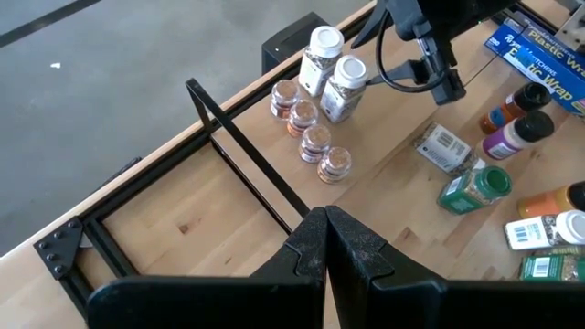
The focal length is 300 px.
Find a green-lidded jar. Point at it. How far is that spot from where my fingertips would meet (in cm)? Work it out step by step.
Where the fingertips would meet: at (321, 218), depth ≈ 11.0 cm
Green-lidded jar: at (482, 185), depth ≈ 39.5 cm
Ahead = object depth - fingertip depth = 39.5 - 11.0 = 28.5 cm
Right of the fingertips ≈ 24.3 cm
Down from the fingertips ≈ 0.7 cm
Total distance = sqrt(ahead^2 + right^2 + down^2) = sqrt(28.5^2 + 24.3^2 + 0.7^2) = 37.5 cm
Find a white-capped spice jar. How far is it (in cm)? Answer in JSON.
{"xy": [322, 55], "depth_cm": 39.8}
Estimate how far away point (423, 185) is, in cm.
50.2
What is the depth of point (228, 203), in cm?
46.3
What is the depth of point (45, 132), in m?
1.372
